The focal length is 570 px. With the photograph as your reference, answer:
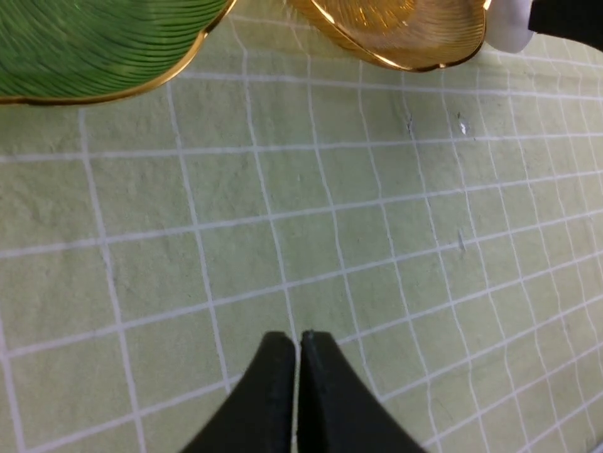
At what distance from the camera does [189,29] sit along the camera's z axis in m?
0.272

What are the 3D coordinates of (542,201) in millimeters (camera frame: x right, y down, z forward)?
(215, -22, 514)

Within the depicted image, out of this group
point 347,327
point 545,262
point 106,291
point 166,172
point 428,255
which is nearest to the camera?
point 106,291

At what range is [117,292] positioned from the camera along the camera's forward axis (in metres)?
0.258

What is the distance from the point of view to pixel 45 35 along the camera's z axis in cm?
25.6

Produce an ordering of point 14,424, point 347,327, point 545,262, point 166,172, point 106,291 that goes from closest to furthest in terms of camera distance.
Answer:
point 14,424
point 106,291
point 166,172
point 347,327
point 545,262

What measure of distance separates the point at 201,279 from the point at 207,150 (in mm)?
69

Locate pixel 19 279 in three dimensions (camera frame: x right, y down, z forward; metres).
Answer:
(-0.117, 0.022, 0.233)

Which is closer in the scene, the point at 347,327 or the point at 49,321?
the point at 49,321

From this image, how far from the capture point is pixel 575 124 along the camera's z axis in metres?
0.582

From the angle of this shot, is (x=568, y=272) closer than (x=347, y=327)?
No

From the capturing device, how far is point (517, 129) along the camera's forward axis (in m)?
0.510

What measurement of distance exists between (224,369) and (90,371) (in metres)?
0.068

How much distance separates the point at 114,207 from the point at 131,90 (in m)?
0.057

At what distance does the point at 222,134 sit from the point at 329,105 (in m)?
0.088

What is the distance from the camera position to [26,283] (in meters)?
0.235

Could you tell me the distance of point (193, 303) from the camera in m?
0.281

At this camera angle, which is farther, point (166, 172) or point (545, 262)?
point (545, 262)

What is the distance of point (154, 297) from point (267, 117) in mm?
126

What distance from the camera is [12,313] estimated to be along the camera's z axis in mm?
229

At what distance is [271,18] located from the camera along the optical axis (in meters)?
0.346

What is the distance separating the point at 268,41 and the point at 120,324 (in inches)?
7.41

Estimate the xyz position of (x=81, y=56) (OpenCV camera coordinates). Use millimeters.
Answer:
(-101, -78, 260)
